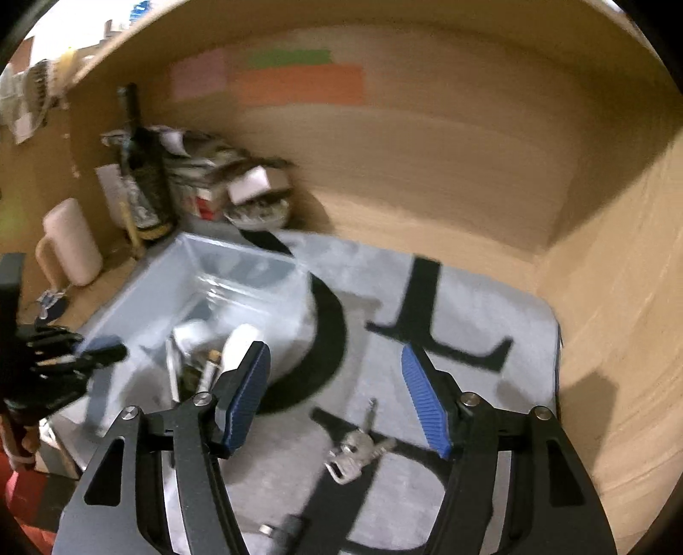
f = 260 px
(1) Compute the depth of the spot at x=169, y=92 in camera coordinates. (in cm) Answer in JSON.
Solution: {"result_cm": 35.3}
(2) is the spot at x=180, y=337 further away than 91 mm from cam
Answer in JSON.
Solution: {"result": true}
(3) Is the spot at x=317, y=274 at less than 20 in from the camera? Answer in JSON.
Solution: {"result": true}
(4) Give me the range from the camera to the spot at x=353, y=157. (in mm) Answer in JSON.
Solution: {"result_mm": 361}
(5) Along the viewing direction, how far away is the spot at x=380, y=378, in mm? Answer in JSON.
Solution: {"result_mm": 240}
